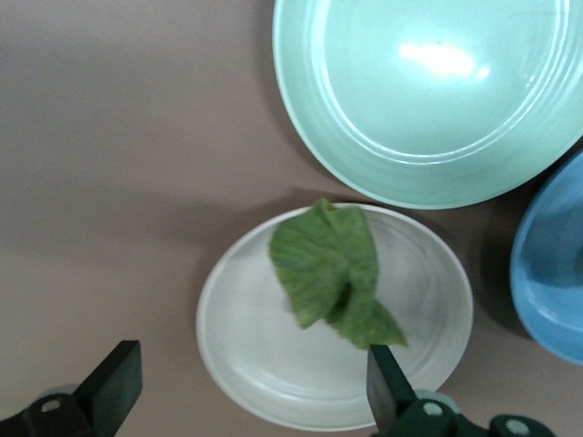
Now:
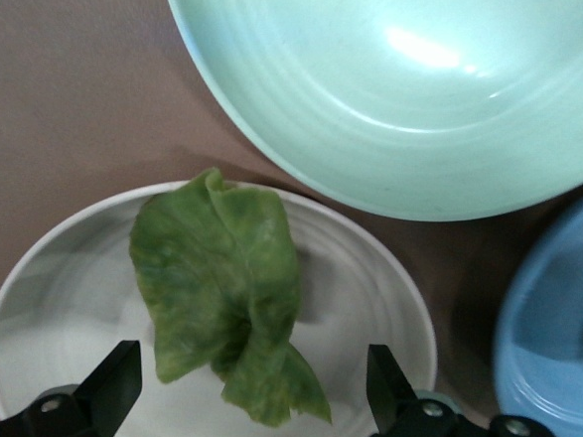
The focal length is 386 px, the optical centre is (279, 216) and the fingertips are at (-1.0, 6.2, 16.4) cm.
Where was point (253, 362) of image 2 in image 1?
[356, 308]
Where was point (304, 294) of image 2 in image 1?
[378, 265]
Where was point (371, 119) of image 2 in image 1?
[407, 153]
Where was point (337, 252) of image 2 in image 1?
[397, 235]
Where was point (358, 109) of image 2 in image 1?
[398, 149]
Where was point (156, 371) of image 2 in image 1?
[296, 323]
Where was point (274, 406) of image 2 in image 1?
[370, 338]
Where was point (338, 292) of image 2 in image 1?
[400, 260]
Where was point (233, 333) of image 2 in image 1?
[339, 294]
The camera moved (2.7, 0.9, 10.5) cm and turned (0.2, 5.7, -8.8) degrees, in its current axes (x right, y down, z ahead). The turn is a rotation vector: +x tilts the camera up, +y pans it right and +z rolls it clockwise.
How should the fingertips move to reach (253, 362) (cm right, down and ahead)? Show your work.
In image 1: (356, 308)
Lens distortion: small
Without the rotation = (356, 308) rotated by (-0.2, -5.7, 8.8) degrees = (302, 316)
Disparity in x = 302 - 253 = 49 px
Pixels from centre = 302 - 279 = 23 px
Depth = (focal length * move right - pixels from centre * move ahead) / disparity = (386 * 2.7 - 23 * 10.5) / 49 = (1042.2 - 241.5) / 49 = 800.7 / 49 = 16.3 cm
Right of the camera = (x - centre x) * depth / focal length = (253 - 279) * 16.3 / 386 = -1.1 cm
Down from the camera = (y - centre y) * depth / focal length = (362 - 216) * 16.3 / 386 = 6.2 cm
Offset = (right, down, depth) - fingertips = (-1.1, 6.2, 16.3) - (-1.0, 6.2, 16.4) = (-0.1, 0.0, -0.1) cm
Between the fingers? yes
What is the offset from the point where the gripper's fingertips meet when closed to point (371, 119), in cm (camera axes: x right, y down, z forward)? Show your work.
In image 1: (407, 153)
Lens distortion: small
Without the rotation = (407, 153) rotated by (-0.2, -5.7, 8.8) degrees = (373, 173)
Disparity in y = 173 - 119 = 54 px
Pixels from centre = 173 - 216 = -43 px
Depth = (focal length * move down - pixels from centre * move ahead) / disparity = (386 * 0.9 - (-43) * 10.5) / 54 = (347.4 - (-451.5)) / 54 = 798.9 / 54 = 14.8 cm
Right of the camera = (x - centre x) * depth / focal length = (371 - 279) * 14.8 / 386 = 3.5 cm
Down from the camera = (y - centre y) * depth / focal length = (119 - 216) * 14.8 / 386 = -3.7 cm
Offset = (right, down, depth) - fingertips = (3.5, -3.7, 14.8) - (-1.0, 6.2, 16.4) = (4.5, -9.9, -1.6) cm
Between the fingers? no
